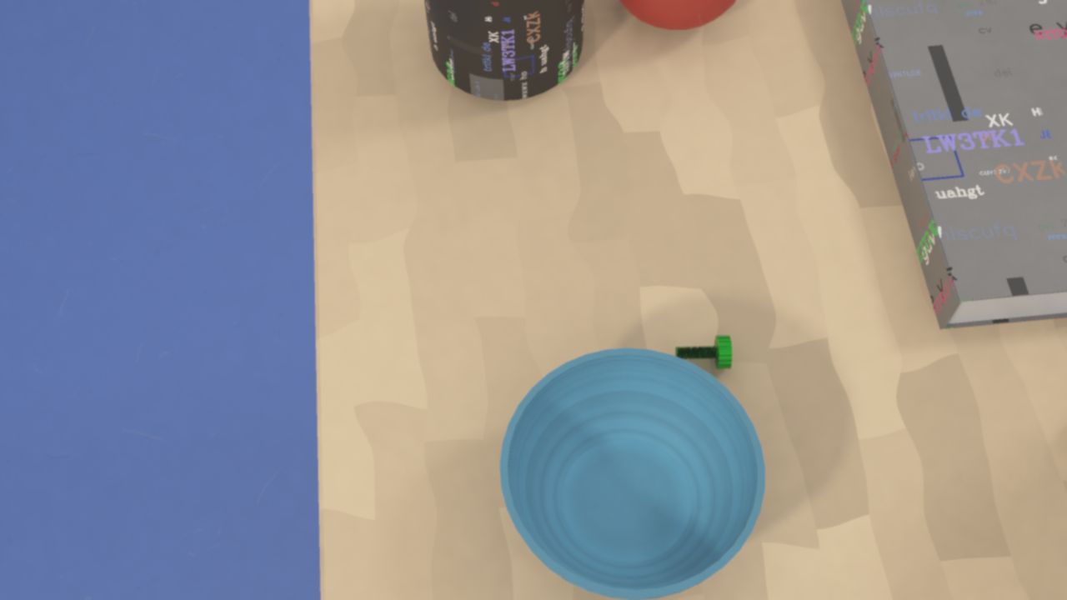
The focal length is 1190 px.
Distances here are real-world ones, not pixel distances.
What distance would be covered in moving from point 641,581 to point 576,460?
0.195 ft

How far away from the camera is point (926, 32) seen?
1.883ft

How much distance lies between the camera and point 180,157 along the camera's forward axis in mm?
1369

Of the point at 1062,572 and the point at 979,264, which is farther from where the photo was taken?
the point at 979,264

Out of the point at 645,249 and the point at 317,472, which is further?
the point at 317,472

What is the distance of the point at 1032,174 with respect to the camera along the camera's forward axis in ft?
1.748

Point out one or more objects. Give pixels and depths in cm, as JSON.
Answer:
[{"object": "bolt", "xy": [713, 352], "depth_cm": 51.0}]

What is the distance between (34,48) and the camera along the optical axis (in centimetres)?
145.1

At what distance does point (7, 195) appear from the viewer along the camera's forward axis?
134.6 centimetres

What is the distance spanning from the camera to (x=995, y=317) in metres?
0.523

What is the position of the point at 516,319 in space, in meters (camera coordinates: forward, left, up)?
(0.529, 0.008, -0.009)

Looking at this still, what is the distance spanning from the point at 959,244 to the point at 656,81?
6.64 inches

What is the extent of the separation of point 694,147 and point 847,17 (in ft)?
0.380

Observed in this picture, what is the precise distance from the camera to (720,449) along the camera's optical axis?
47.7 cm

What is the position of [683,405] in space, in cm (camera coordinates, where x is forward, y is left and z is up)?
(48.5, -6.1, -4.3)

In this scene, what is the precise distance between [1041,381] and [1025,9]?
190mm

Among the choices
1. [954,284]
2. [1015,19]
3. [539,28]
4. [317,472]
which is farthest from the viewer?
[317,472]

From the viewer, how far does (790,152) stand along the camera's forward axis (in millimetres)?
572
